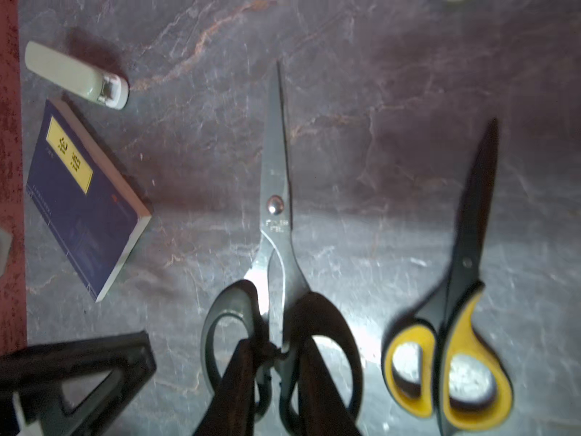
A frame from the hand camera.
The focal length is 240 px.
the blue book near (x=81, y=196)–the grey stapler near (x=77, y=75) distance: 12 centimetres
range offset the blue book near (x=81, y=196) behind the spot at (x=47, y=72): 4 centimetres
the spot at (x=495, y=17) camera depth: 14 centimetres
